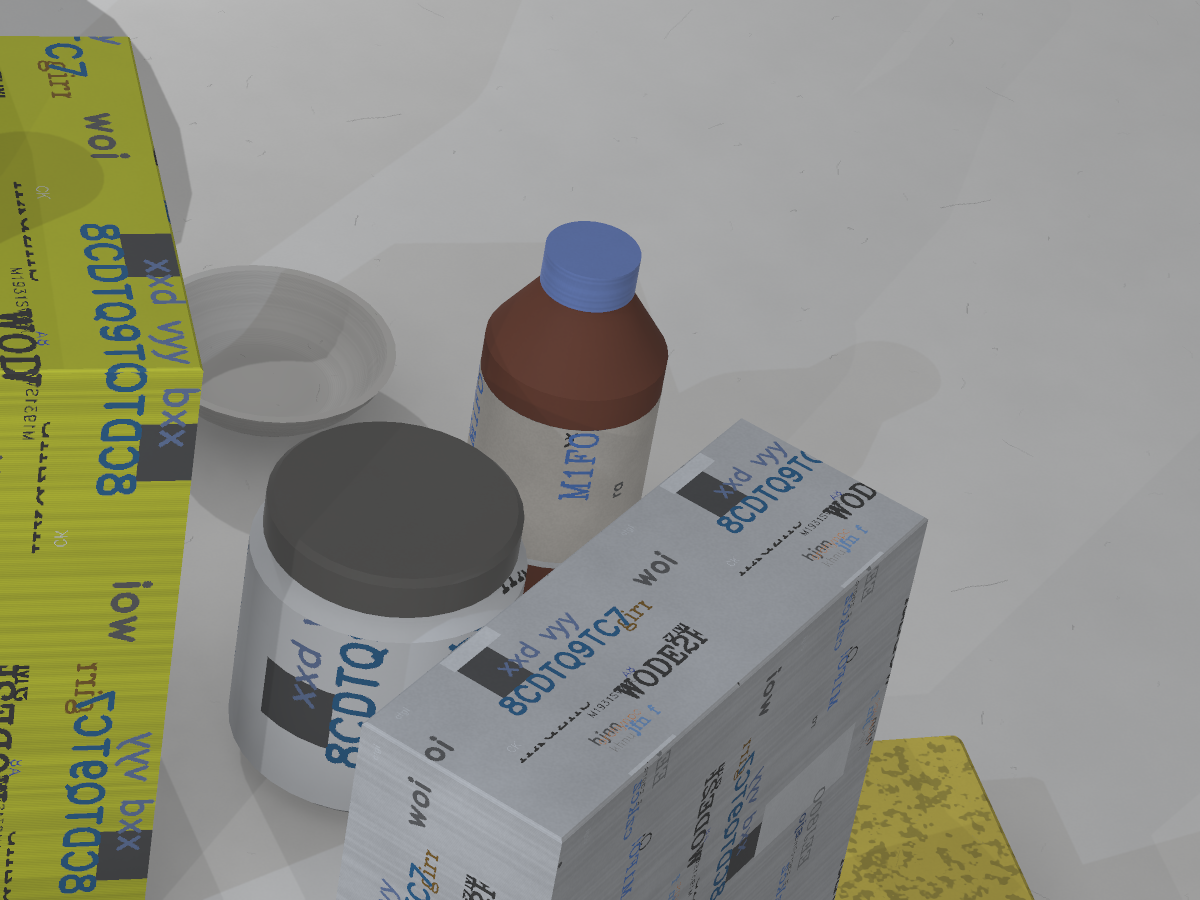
The distance from the camera to the bottle @ x=571, y=391 is 1.35 m.
The picture puts the jar @ x=363, y=590 at a depth of 1.25 m.
Seen from the camera, the bowl @ x=284, y=349 lies at a depth of 1.48 m.
The depth of the surface at x=28, y=31 is 1.61 m.
Between the surface at x=258, y=892 and the surface at x=279, y=346, the distance is 0.26 m.
As far as I can tell, the surface at x=220, y=333 is 1.48 m from the camera.
